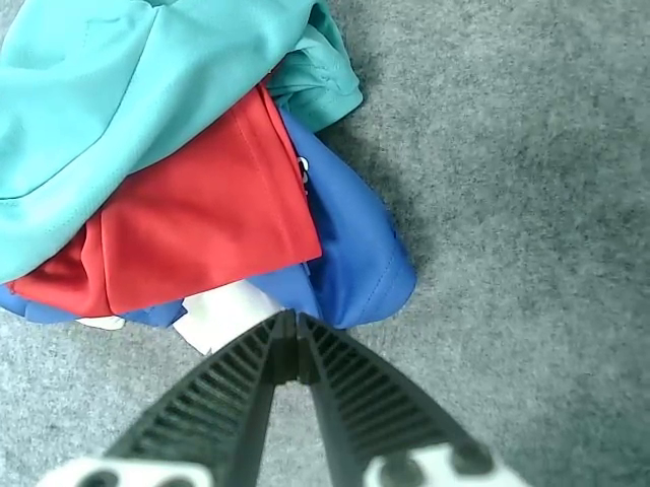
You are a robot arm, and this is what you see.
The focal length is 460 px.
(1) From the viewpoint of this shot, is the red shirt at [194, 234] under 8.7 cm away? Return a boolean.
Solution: False
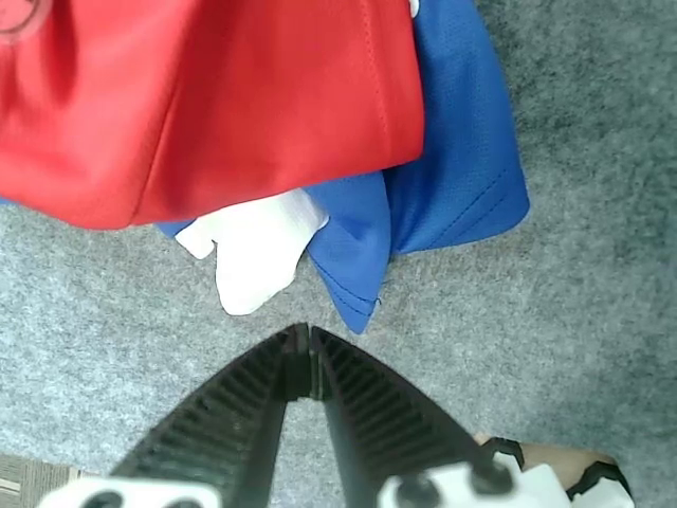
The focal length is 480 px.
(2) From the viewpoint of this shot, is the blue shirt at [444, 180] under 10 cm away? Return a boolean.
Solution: False
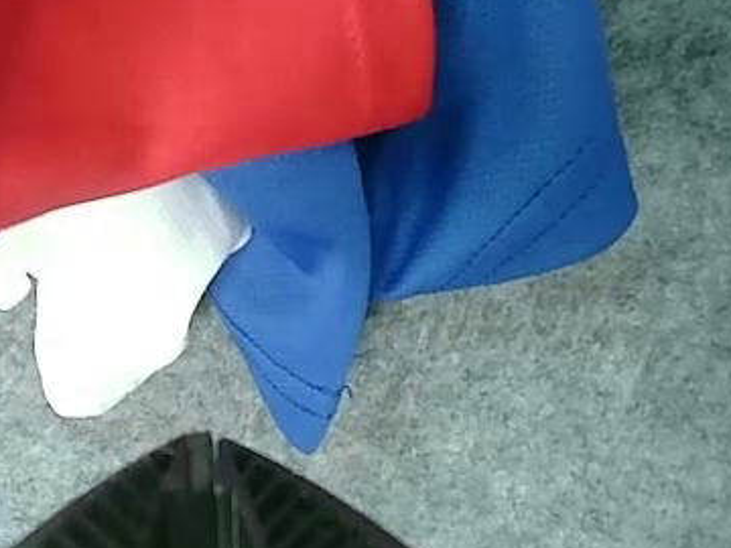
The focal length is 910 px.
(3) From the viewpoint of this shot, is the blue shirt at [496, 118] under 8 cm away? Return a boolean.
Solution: False
